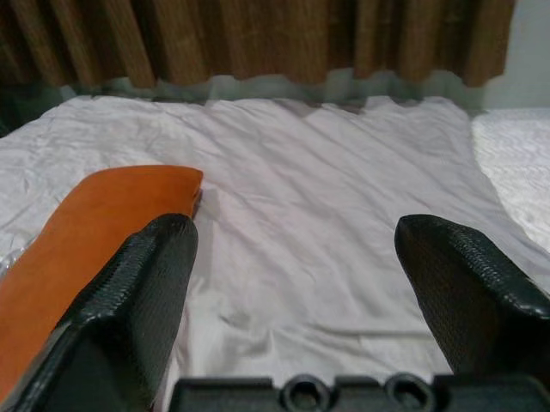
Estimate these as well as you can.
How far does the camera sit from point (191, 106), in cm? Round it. 105 cm
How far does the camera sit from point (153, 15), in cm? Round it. 92 cm
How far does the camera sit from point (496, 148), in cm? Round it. 77 cm
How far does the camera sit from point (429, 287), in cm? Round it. 8 cm
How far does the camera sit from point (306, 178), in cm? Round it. 69 cm
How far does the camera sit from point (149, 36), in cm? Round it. 98 cm
